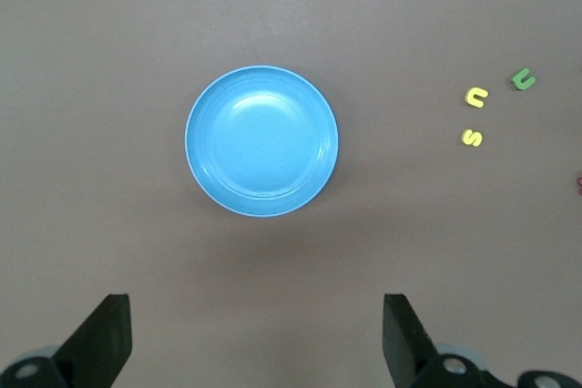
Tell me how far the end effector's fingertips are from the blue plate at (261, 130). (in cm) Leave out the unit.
41.4
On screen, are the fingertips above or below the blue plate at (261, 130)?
below
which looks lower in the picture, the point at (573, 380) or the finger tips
the point at (573, 380)
